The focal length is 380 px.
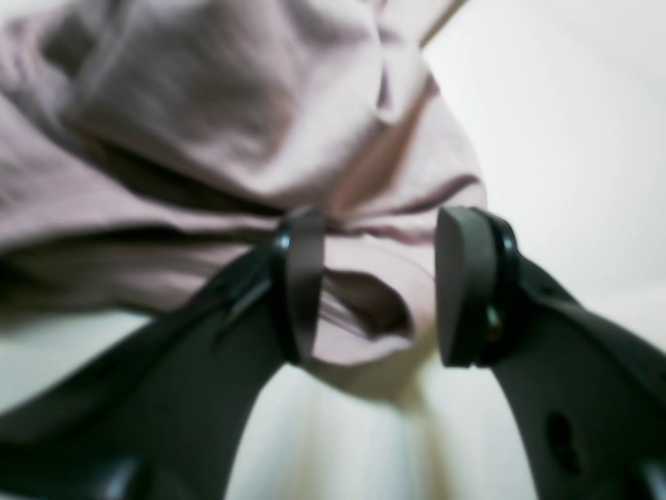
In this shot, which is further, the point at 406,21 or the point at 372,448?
the point at 406,21

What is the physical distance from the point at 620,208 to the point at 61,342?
10.53 inches

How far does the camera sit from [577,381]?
0.203 feet

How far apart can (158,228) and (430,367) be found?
129 millimetres

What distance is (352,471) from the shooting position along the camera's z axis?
0.140 m

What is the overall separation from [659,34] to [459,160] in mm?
206

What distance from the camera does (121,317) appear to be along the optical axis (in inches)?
6.54

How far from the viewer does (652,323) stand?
0.523ft

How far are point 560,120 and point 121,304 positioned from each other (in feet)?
0.804

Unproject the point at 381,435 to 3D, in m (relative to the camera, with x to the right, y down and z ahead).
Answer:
(0.019, 0.072, 0.144)

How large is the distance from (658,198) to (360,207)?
16.7 cm

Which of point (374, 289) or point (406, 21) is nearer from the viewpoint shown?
point (374, 289)

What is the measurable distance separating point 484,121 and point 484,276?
15.5 centimetres

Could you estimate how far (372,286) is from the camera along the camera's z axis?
15.3cm

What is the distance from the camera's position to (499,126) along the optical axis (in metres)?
0.204

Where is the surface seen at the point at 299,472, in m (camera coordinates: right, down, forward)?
(-0.012, 0.082, 0.141)

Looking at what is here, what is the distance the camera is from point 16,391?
154 millimetres

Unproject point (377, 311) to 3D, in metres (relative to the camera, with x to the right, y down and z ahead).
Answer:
(0.019, 0.026, 0.157)

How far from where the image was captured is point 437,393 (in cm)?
15.0

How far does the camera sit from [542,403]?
71mm
